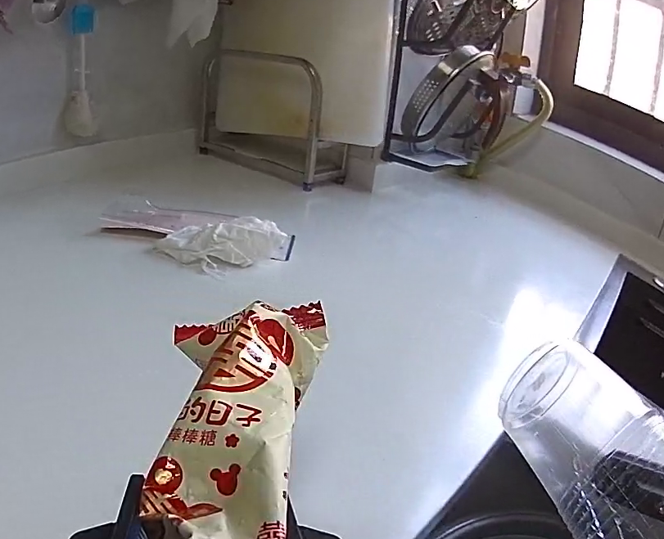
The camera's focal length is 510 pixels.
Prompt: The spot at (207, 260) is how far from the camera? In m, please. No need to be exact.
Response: About 0.41 meters

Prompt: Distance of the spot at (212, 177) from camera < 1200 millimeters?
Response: Yes

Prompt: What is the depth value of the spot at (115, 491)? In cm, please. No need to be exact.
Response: About 20 centimeters

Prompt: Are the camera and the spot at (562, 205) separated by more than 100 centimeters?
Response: No

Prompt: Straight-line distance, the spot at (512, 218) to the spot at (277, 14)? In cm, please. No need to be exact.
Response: About 43 centimeters

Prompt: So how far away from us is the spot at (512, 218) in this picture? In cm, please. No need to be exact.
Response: About 72 centimeters

